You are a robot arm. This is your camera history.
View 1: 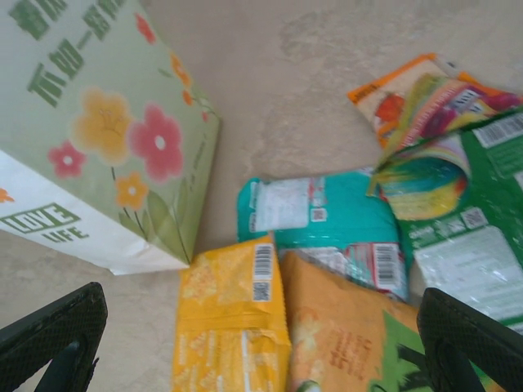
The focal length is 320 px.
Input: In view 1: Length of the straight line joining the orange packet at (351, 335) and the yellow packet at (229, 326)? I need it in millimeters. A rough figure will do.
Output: Somewhere around 98 mm.
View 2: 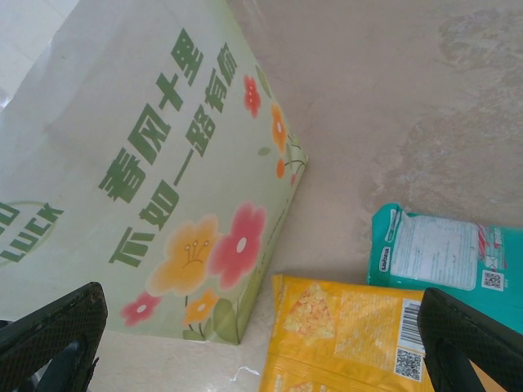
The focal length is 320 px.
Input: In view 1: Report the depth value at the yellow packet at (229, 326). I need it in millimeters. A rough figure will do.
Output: About 267 mm.
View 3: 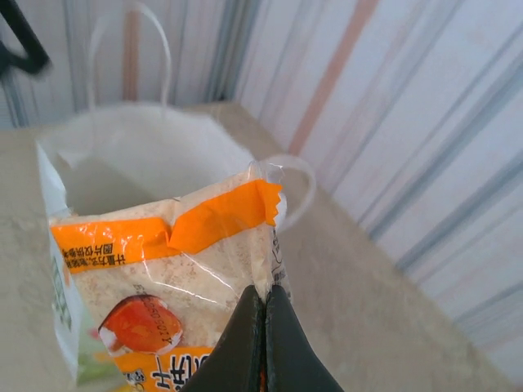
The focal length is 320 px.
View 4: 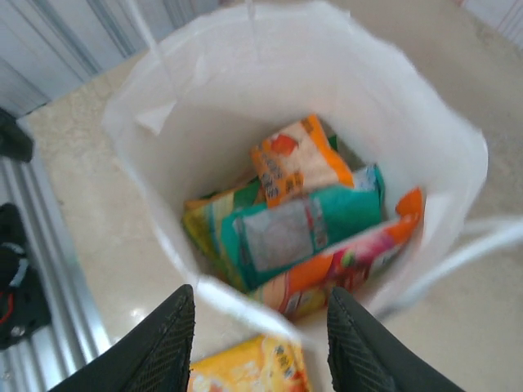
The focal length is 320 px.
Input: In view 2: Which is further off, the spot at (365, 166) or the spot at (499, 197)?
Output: I think the spot at (365, 166).
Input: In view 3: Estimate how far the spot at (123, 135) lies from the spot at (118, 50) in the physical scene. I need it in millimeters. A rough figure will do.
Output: roughly 435 mm
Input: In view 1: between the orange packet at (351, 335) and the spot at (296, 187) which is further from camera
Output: The more distant is the spot at (296, 187).
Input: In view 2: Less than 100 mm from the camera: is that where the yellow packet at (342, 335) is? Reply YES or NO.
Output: NO
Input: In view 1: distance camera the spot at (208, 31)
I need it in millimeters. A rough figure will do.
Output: Looks like 512 mm.
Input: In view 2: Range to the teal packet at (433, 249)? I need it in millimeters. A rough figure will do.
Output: Roughly 241 mm from the viewpoint.
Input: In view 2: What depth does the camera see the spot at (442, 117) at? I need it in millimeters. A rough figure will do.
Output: I'd estimate 316 mm.
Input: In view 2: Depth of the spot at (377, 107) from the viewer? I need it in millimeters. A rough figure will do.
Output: Approximately 350 mm.
